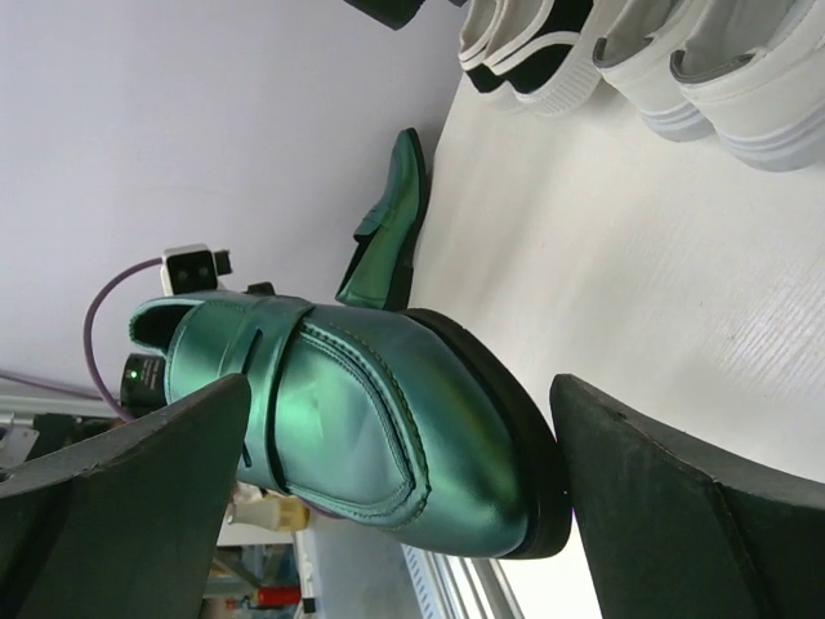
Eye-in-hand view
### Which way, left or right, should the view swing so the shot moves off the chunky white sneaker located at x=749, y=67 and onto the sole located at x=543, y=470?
left

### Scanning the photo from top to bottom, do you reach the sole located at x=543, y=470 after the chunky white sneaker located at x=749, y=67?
yes

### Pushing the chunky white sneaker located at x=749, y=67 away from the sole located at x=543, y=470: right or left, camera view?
right

